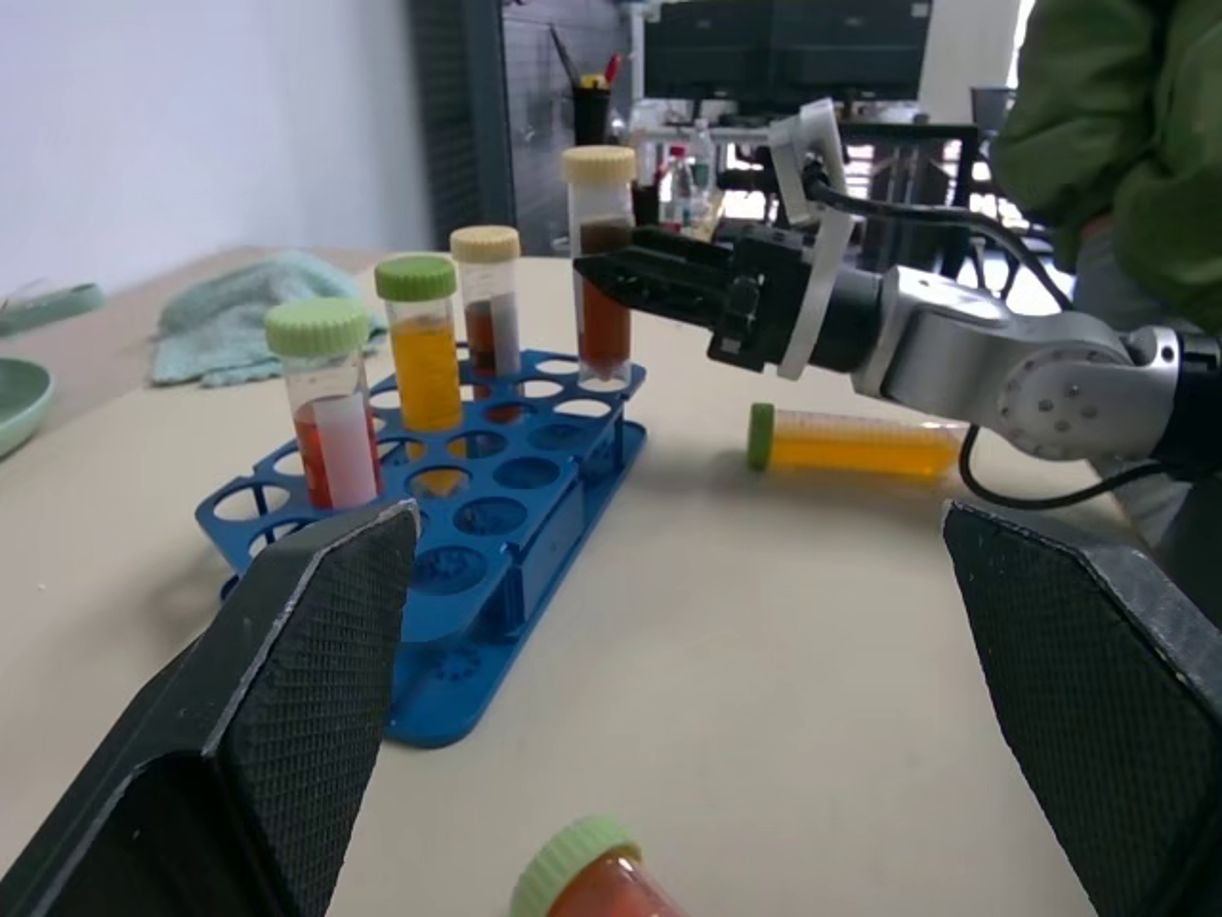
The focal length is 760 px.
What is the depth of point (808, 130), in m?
0.310
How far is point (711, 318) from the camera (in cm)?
34.9
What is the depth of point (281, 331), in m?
0.249
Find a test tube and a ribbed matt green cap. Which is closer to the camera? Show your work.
Test tube: at (316, 335), depth ~ 25.0 cm
Ribbed matt green cap: at (417, 277), depth ~ 31.0 cm
Compare the depths: 25.0 < 31.0
Answer: test tube
